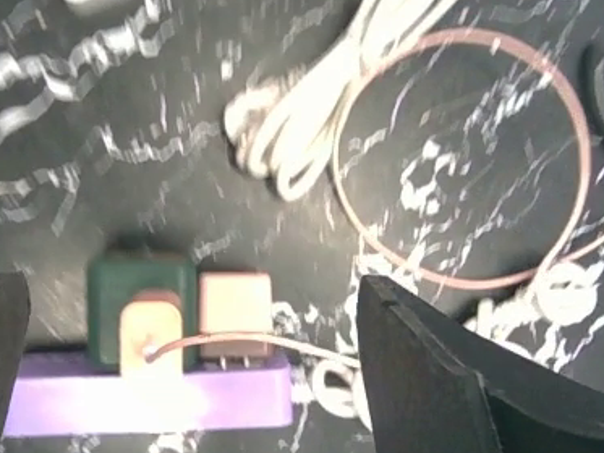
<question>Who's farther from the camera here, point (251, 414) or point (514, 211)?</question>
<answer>point (514, 211)</answer>
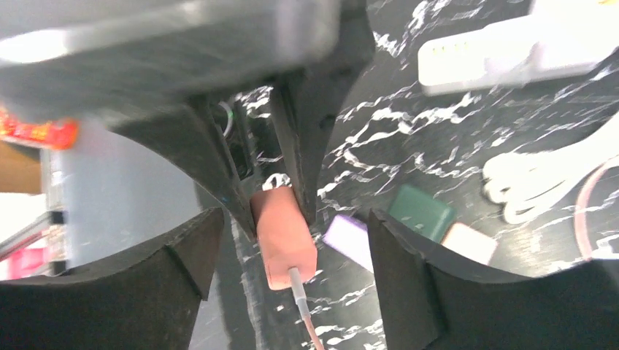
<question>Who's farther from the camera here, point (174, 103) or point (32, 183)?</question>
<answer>point (32, 183)</answer>
